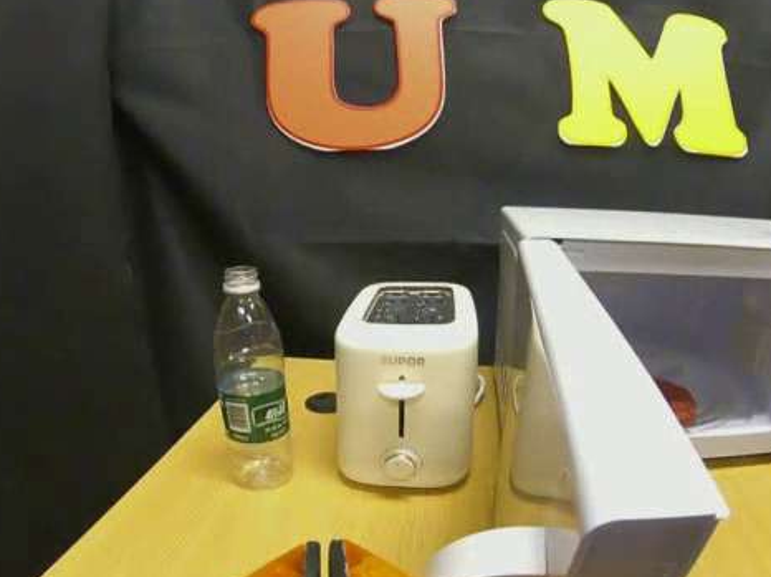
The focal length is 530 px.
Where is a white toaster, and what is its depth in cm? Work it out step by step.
Pixel: (407, 328)
Edges: (336, 384), (480, 384)
Size in pixels = 480 − 336 = 144 px
Physical size ≈ 11.6 cm
Distance = focal length × physical size / size in pixels = 530 × 11.6 / 144 = 42.7 cm
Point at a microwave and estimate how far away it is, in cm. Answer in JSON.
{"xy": [695, 328], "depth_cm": 52.3}
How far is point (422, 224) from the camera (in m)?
0.738
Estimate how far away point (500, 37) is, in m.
0.667
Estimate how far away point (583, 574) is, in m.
0.095
